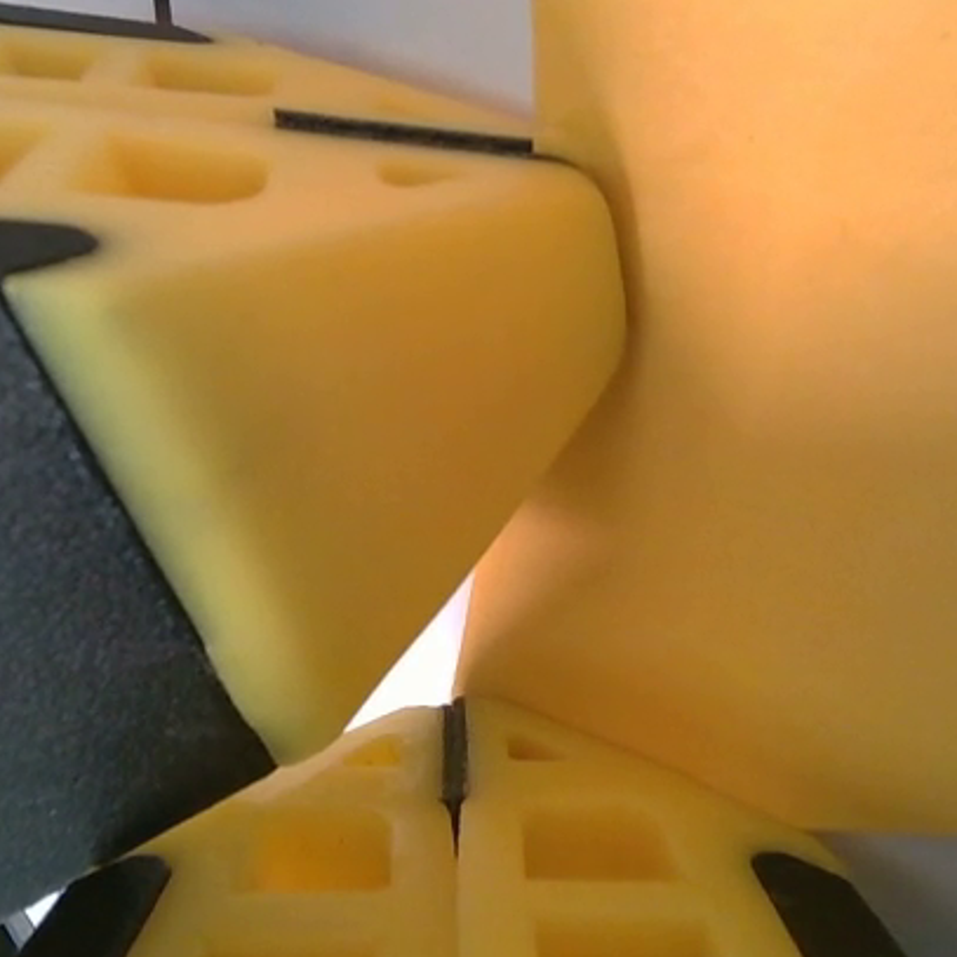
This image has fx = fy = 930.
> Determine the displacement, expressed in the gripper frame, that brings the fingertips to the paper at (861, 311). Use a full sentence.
To bring the fingertips to the paper at (861, 311), the gripper must move 0.9 inches right, 2.1 inches up and 0.6 inches back.
